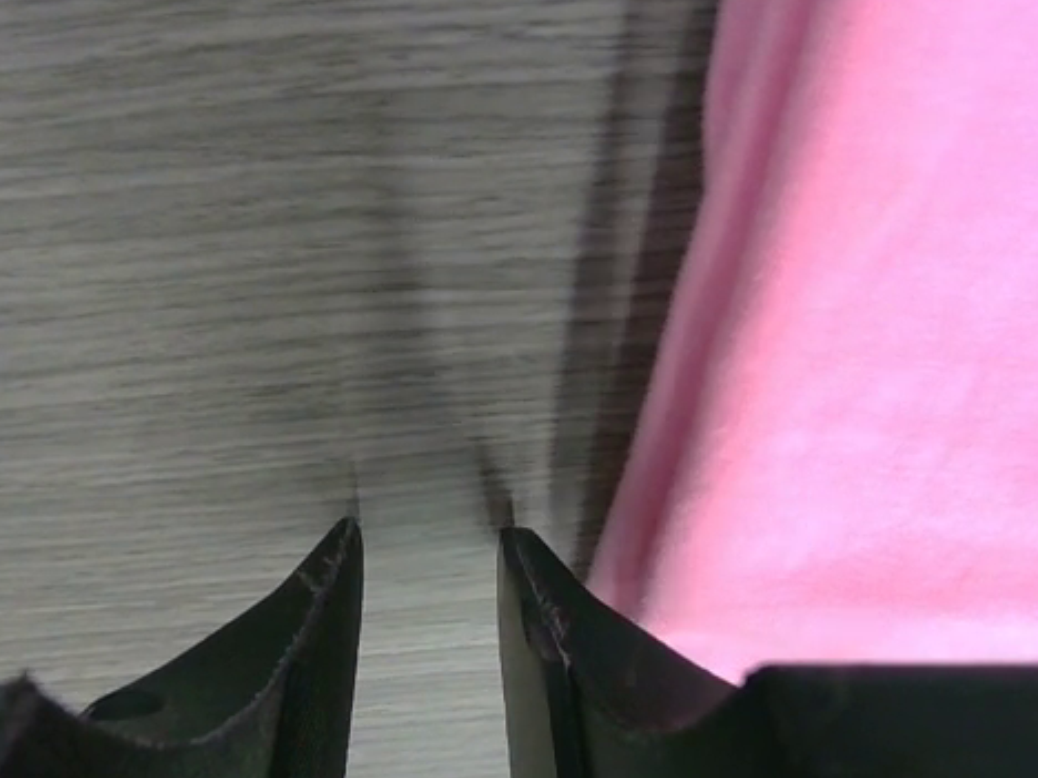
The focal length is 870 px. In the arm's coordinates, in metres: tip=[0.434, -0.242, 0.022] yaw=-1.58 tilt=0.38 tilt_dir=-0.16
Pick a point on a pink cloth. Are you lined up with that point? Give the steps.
Pink cloth: pixel (899, 295)
Where the gripper would land: (433, 526)
Error right in the picture ≈ 0.073 m
Error up in the picture ≈ 0.042 m
Picture right, in the arm's axes = (cos(yaw), sin(yaw)) = (cos(-1.58), sin(-1.58)) = (-0.009, -1.000)
Picture up, in the arm's axes = (-sin(yaw), cos(yaw)) = (1.000, -0.009)
Move = error right * picture right + error up * picture up = 0.073 * (-0.009, -1.000) + 0.042 * (1.000, -0.009) = (0.041, -0.073) m
Target = tip + move = (0.434, -0.242) + (0.041, -0.073) = (0.475, -0.315) m
Length of the move = sqrt(0.041^2 + (-0.073)^2) = 0.084 m
Lined up (within 0.02 m)? 0.084 >= 0.02, so no
